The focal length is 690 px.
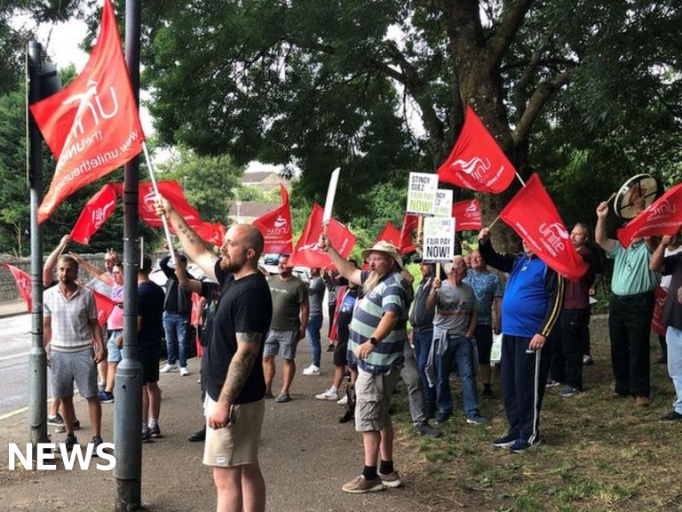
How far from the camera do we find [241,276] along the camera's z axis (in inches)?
156

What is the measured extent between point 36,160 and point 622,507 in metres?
5.67

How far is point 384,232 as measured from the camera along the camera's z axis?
10.7m

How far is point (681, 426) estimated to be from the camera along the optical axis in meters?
6.76

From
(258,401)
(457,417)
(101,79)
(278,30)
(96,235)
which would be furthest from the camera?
(96,235)

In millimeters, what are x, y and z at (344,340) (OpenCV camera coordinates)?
(50, 1141, 9264)

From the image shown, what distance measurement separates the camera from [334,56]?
959 centimetres

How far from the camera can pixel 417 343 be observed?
8158mm

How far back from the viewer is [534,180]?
632 centimetres

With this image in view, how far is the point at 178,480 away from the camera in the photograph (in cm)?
562

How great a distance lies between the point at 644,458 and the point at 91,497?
14.7 ft

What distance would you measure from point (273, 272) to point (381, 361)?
5722mm

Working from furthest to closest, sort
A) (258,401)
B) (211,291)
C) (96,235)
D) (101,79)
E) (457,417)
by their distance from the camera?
(96,235), (457,417), (211,291), (101,79), (258,401)

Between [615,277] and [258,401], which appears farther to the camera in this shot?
[615,277]

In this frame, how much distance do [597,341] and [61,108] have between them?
1108 centimetres

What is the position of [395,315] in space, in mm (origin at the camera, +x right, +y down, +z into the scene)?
(421, 458, 5364)

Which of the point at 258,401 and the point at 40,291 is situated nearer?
the point at 258,401

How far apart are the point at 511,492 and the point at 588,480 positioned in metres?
0.63

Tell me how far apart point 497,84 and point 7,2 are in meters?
6.39

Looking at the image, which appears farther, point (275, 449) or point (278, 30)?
point (278, 30)

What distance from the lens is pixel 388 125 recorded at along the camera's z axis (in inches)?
562

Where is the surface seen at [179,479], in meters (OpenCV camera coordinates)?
(-1.34, 1.85, 5.65)

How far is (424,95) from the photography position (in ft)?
34.8
